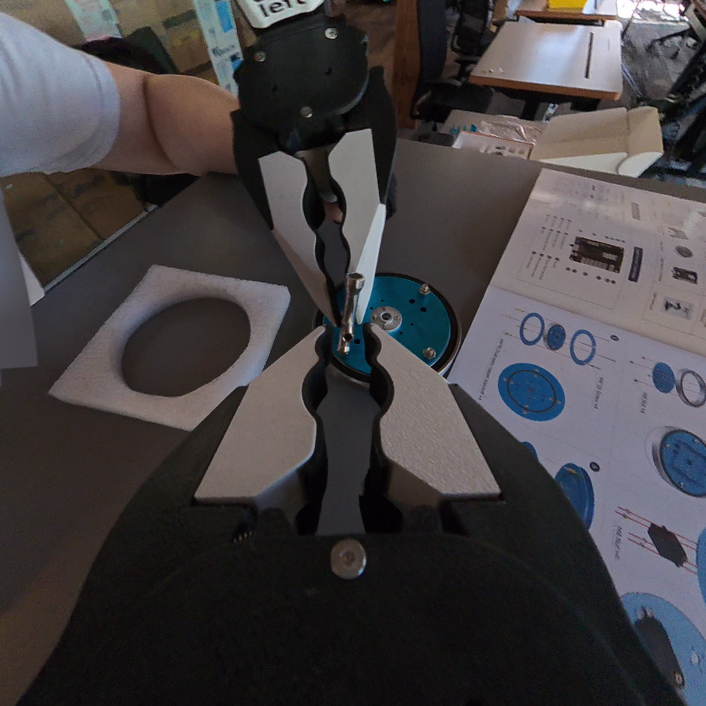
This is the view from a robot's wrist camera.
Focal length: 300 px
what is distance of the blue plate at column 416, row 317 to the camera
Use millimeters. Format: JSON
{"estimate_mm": 191}
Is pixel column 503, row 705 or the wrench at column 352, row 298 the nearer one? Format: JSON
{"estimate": "pixel column 503, row 705"}
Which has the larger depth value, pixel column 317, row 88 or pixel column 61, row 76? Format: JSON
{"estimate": "pixel column 61, row 76"}
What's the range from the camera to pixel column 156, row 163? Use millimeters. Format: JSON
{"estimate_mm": 347}
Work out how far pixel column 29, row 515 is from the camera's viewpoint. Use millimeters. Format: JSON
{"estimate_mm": 157}
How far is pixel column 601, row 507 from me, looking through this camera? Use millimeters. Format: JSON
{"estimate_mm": 153}
